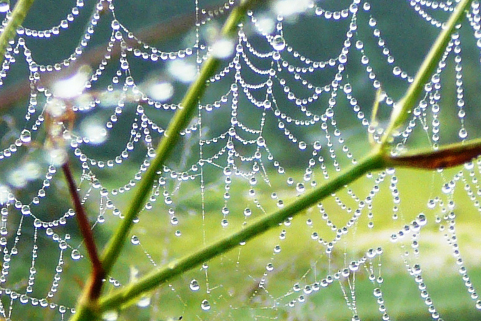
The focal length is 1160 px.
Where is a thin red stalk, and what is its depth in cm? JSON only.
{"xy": [86, 237], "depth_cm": 15.3}
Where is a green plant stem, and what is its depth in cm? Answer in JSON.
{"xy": [239, 236], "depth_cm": 15.4}
